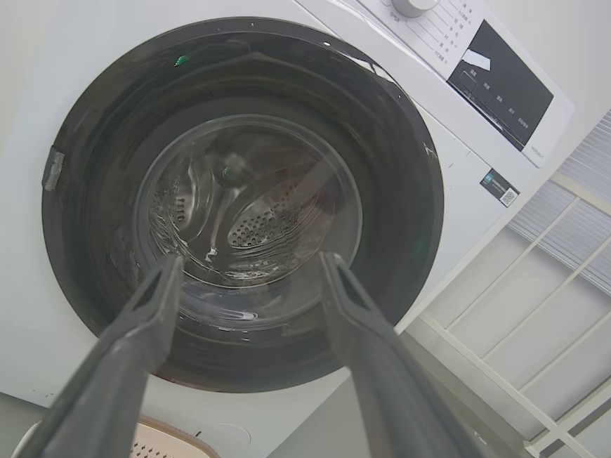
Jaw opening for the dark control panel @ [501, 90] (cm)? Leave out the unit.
8.6

